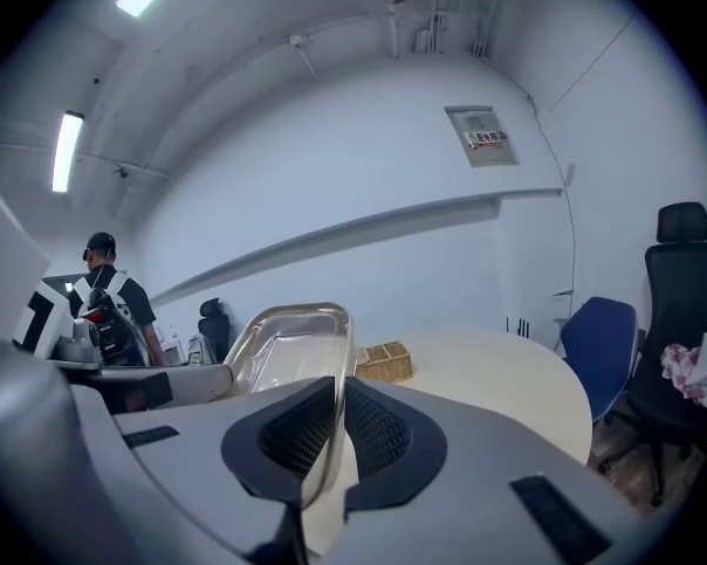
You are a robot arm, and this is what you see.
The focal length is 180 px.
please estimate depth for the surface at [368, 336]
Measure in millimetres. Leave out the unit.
1350
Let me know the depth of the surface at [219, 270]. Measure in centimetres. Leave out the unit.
159.0
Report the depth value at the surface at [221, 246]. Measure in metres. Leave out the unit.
1.415
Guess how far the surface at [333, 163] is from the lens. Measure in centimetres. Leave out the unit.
117.0
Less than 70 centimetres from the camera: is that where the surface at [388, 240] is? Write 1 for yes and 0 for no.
0
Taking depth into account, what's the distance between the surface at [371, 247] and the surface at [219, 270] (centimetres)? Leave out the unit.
157.8
